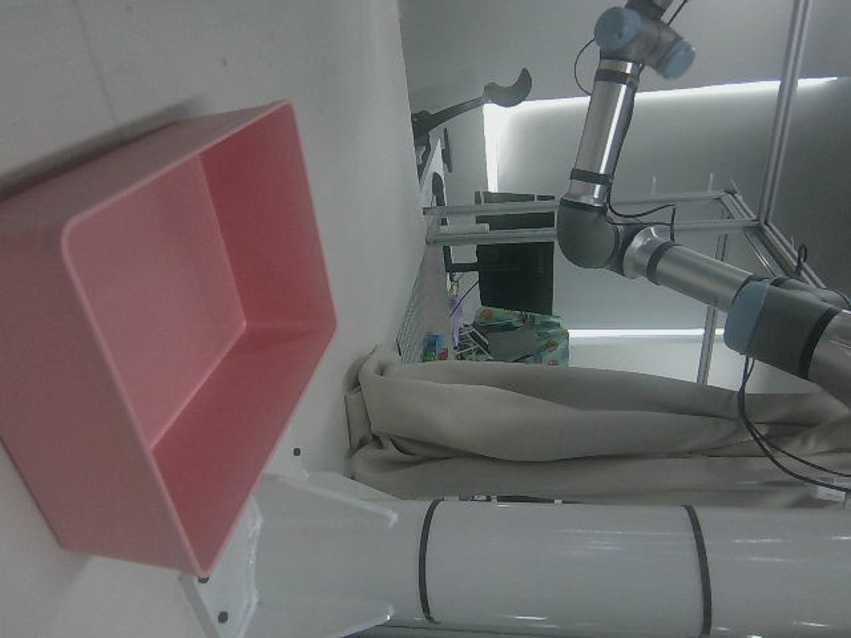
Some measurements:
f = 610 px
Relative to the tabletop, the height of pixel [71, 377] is 8cm.
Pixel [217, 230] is 0cm above the tabletop.
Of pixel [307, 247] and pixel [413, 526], pixel [413, 526] is higher.
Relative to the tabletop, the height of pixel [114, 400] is 10cm.
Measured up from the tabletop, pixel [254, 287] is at 2cm.
